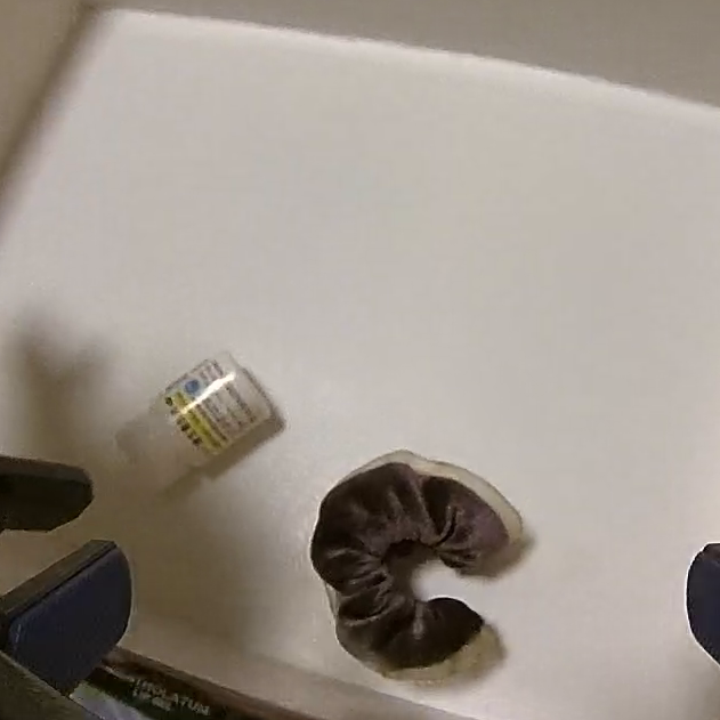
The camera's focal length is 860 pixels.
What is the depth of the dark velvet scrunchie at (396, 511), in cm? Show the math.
Actual span: about 6.0 cm
Edge pixels: (364, 661), (441, 464)
Span in pixels = sqrt((441 - 364)^2 + (661 - 464)^2) = 212 px
Distance = focal length * actual span / span in pixels = 860 * 6.0 / 212 = 24.3 cm
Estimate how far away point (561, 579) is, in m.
0.261
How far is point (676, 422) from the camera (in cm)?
27.5
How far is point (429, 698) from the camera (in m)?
0.250
